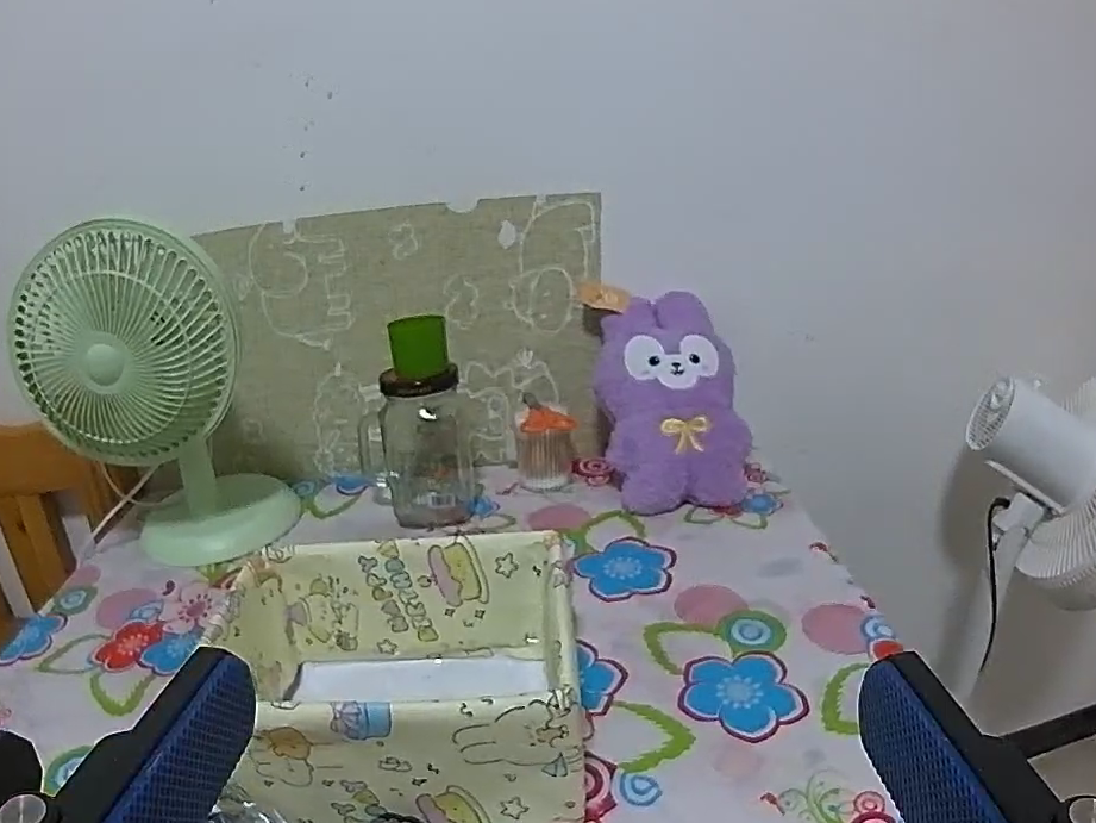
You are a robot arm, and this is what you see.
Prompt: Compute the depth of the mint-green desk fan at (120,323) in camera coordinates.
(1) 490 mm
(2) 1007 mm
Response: (1) 490 mm

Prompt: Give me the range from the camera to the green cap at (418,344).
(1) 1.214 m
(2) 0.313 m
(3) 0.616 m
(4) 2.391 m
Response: (3) 0.616 m

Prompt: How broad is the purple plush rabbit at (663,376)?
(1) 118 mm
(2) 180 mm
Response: (1) 118 mm

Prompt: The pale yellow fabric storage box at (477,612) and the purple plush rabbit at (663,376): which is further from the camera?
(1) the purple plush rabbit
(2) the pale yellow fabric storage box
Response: (1) the purple plush rabbit

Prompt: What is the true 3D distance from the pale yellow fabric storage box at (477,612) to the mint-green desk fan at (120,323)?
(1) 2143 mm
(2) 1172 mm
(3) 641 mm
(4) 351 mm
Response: (4) 351 mm

